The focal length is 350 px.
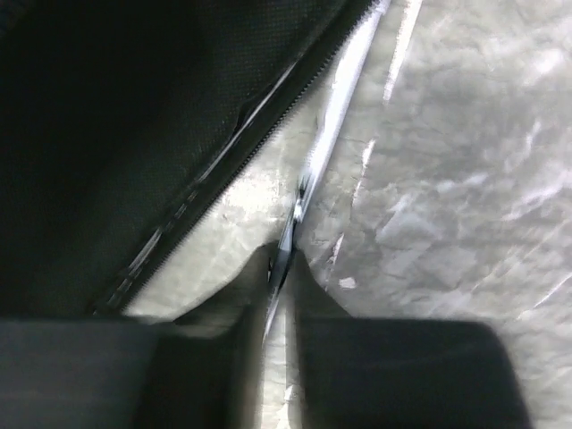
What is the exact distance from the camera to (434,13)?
11.6 cm

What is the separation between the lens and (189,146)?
0.457 ft

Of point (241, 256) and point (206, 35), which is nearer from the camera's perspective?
point (206, 35)

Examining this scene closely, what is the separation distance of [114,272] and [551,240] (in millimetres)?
187

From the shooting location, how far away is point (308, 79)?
127mm

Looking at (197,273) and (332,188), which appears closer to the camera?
(332,188)

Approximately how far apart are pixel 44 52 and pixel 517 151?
182mm

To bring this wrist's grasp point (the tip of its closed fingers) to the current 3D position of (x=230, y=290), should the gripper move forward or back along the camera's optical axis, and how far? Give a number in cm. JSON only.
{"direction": "back", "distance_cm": 5.3}

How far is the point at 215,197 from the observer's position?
14.7 centimetres

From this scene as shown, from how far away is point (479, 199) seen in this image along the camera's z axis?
0.133m

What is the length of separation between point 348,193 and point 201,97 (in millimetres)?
67

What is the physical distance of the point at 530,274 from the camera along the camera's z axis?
140 mm

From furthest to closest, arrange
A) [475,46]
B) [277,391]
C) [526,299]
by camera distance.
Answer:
1. [526,299]
2. [475,46]
3. [277,391]

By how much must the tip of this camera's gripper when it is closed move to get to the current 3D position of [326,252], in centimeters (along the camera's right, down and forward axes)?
(2.0, -0.2, 0.0)

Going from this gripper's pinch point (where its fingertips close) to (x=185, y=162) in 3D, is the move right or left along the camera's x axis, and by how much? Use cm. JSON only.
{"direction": "left", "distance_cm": 3.8}

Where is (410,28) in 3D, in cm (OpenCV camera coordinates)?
(4.0, -6.2, 11.8)

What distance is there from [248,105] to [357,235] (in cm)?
6.7

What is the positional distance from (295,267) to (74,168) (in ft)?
0.347

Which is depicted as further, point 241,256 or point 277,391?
point 241,256

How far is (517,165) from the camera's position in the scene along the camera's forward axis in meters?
0.127

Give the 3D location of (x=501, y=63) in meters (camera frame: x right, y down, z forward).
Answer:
(0.071, -0.051, 0.118)

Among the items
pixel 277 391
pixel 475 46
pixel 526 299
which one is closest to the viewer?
pixel 277 391

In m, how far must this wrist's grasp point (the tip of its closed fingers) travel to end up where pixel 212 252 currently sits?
0.031

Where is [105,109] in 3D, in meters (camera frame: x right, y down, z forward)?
(-0.074, -0.041, 0.138)

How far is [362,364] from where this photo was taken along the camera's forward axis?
0.031 meters

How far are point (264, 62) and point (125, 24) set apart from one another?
0.053m

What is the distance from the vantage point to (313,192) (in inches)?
5.57
